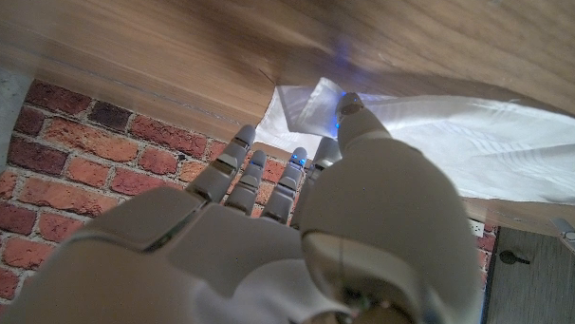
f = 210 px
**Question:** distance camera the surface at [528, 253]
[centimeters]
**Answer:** Approx. 147.9 centimeters.

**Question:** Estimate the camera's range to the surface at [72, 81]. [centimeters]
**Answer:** Approx. 42.3 centimeters.

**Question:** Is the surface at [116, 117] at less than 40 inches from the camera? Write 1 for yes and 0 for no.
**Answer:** 1

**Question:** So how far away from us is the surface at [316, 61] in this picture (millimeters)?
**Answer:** Approx. 147 millimeters.

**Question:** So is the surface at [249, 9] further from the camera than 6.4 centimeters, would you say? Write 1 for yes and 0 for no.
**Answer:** 1

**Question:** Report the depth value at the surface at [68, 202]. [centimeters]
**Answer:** Approx. 51.5 centimeters.

